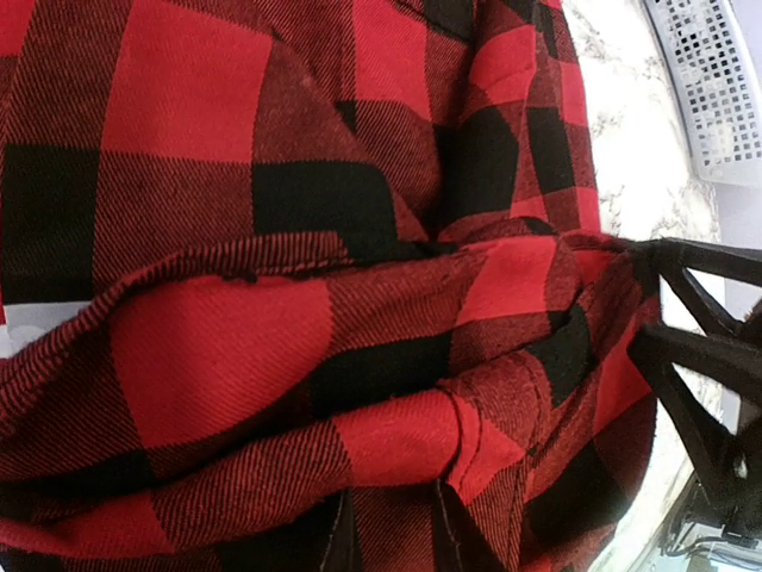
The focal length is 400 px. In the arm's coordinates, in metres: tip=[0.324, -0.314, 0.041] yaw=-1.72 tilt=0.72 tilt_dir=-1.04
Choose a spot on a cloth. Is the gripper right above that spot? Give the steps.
Cloth: pixel (342, 358)
Spot straight below the gripper: (392, 503)
Offset right in the picture ≈ -0.013 m
Offset up in the picture ≈ 0.040 m
Picture right, in the arm's axes = (cos(yaw), sin(yaw)) = (cos(-1.72), sin(-1.72)) = (-0.149, -0.989)
Picture up, in the arm's axes = (-sin(yaw), cos(yaw)) = (0.989, -0.149)
Move = offset right * picture right + offset up * picture up = -0.013 * (-0.149, -0.989) + 0.040 * (0.989, -0.149) = (0.041, 0.007) m
New position = tip + move = (0.324, -0.314) + (0.041, 0.007) = (0.365, -0.307) m
Length of the move = sqrt(0.041^2 + 0.007^2) = 0.042 m
Lined up (within 0.02 m)? 0.042 >= 0.02, so no
